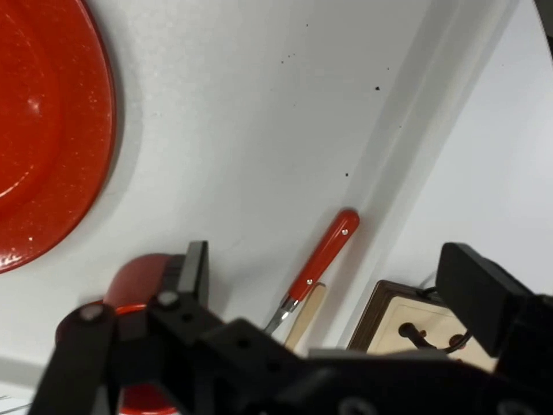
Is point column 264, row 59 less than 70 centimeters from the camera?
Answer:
Yes.
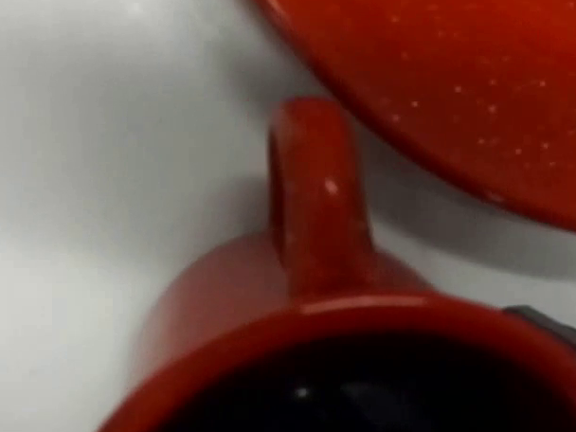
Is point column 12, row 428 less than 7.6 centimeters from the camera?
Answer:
No.
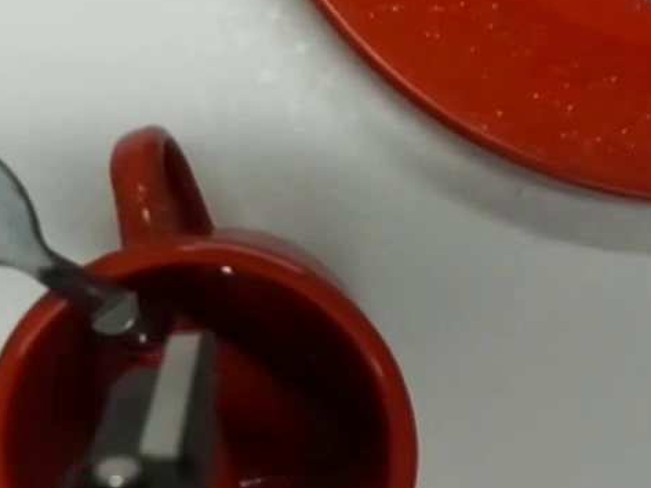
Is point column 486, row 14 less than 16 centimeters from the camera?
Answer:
No.
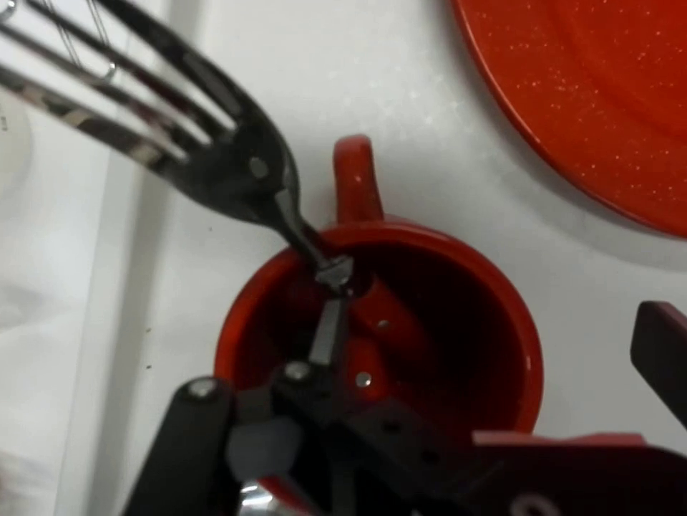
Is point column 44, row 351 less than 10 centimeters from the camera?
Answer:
No.
